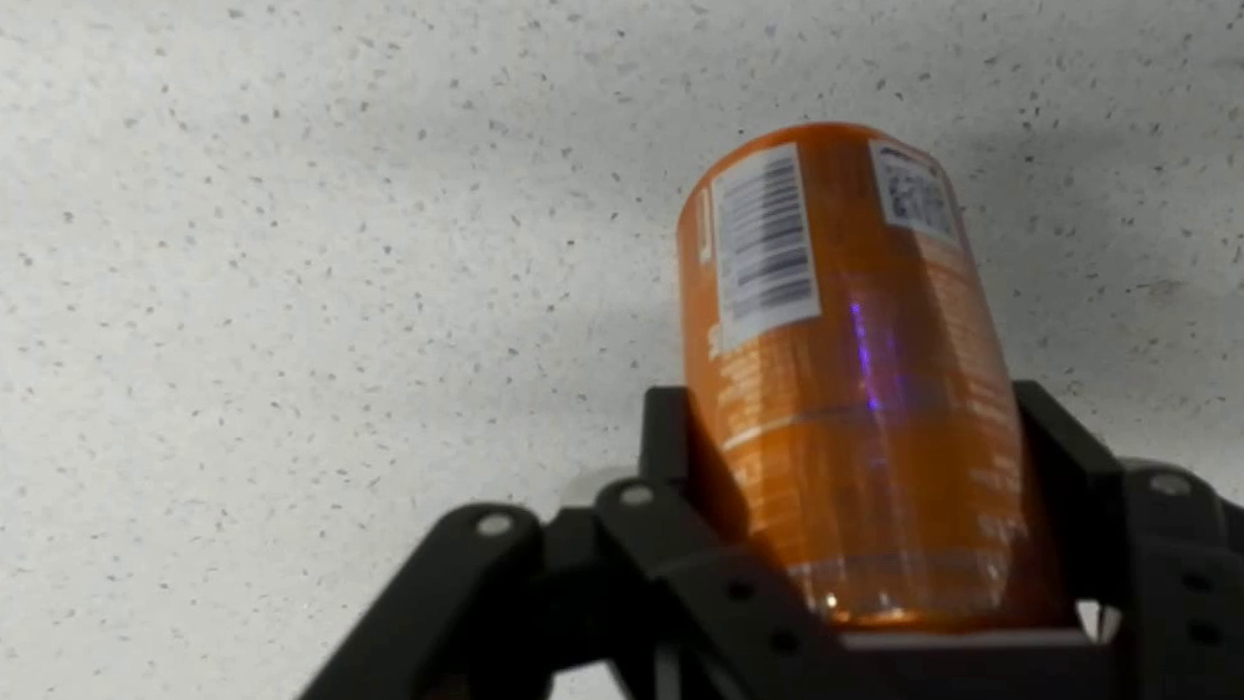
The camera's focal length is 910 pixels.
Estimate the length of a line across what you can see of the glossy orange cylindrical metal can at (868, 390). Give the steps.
Actual span ≈ 5.2 cm
Opposite edges: (694, 436), (1004, 356)
Apparent span = √((1004 - 694)² + (436 - 356)²) = 320 px
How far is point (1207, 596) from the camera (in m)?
0.090
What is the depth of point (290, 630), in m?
0.343
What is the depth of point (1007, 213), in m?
0.275
